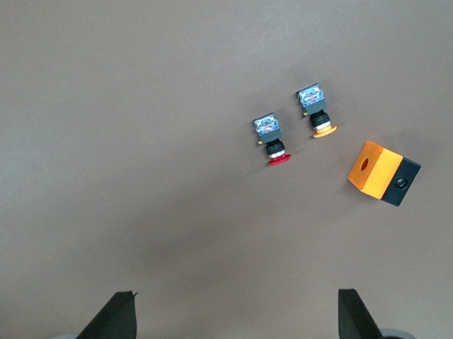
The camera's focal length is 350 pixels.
Question: How big is the sideways gap from the hand to the yellow-capped button at pixel (317,110), and which way?
Answer: 102 millimeters to the right

Question: how far is the red-capped button at pixel (272,139) off the gripper centerline, left or right?
Answer: 34 millimeters to the right

Question: I want to know the distance between the gripper fingertips and the orange box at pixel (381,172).
Answer: 391 millimeters

Question: From the hand camera, give the red-capped button at pixel (272,139)'s vertical offset from the gripper centerline.
Answer: 65 millimeters up

Question: Say the depth of the red-capped button at pixel (272,139).
Answer: 530 millimeters

